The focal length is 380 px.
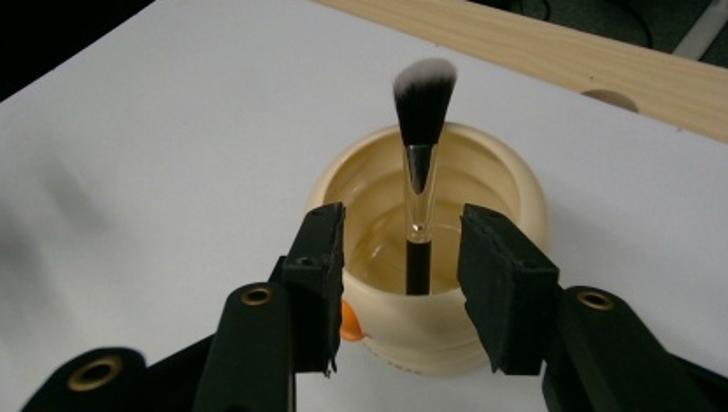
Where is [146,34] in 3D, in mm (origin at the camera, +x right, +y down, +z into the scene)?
(-279, -220, 485)

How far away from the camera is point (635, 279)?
0.209 metres

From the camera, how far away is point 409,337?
138mm

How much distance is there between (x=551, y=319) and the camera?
0.070 meters

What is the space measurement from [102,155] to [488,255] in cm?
41.2

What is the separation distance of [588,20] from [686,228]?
1313 millimetres

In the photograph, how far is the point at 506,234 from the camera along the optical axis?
0.084 metres

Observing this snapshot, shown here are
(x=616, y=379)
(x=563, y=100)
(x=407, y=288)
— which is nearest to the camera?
(x=616, y=379)

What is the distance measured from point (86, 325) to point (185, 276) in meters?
0.079

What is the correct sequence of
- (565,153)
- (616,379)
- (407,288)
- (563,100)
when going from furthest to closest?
(563,100) → (565,153) → (407,288) → (616,379)

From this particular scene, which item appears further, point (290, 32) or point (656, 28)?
point (656, 28)

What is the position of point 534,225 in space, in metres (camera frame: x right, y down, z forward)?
(0.062, 0.007, 0.139)

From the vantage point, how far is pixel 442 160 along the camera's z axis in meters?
0.190

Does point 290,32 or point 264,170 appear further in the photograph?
point 290,32

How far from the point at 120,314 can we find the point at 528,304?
0.294m

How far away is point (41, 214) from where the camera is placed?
34.7cm

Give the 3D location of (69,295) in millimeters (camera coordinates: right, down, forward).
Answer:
(-226, 69, 291)

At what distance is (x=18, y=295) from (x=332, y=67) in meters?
0.325

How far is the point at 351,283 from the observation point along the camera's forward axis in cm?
14.0

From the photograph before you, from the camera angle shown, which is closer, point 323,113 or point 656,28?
point 323,113

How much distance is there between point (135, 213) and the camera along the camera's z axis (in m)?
0.320

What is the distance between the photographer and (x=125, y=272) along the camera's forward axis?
29.0cm

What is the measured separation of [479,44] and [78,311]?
0.409m
